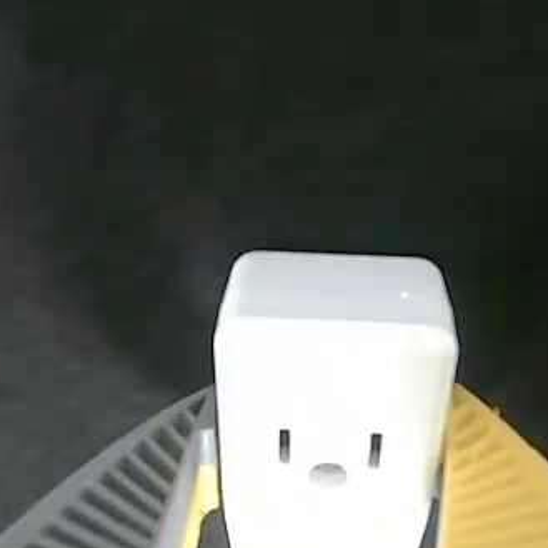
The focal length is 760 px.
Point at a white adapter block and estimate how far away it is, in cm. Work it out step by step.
Pixel: (335, 345)
Opposite edges: (218, 422), (441, 431)
Apparent span = √((441 - 218)² + (431 - 422)²) = 223 px
Actual span ≈ 3.0 cm
Depth = focal length · actual span / apparent span = 760 · 3.0 / 223 = 10.2 cm
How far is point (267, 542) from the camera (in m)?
0.12
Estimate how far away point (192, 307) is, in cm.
11.5
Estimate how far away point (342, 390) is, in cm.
9.8
